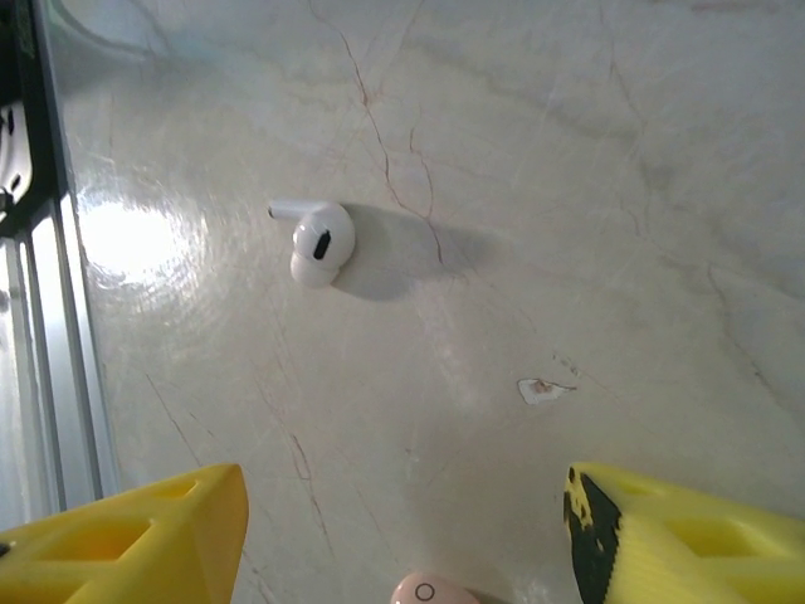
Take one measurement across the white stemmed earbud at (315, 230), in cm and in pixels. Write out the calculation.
Physical size ≈ 2.3 cm
Edge pixels: (304, 200), (333, 278)
Size in pixels = √((333 − 304)² + (278 − 200)²) = 83 px
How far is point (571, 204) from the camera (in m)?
0.103
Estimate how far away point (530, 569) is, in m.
0.102
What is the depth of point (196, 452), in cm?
16.3
